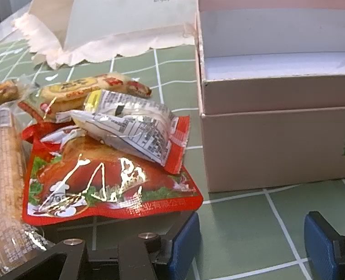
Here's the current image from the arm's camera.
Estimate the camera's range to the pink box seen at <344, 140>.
I'd say 16.9 cm.
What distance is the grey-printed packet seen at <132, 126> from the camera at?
Somewhere near 20.8 cm.
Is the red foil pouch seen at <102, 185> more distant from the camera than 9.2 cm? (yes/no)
Yes
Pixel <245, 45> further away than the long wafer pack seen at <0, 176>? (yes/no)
Yes
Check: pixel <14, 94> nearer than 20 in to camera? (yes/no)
Yes
